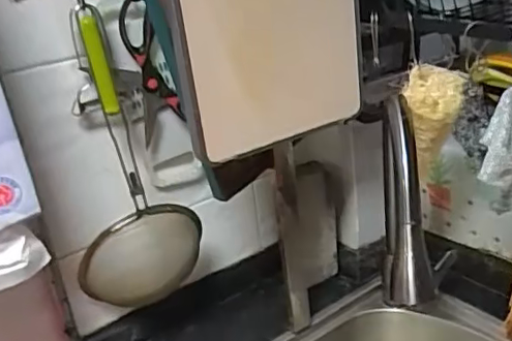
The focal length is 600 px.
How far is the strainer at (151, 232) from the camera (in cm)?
77.5
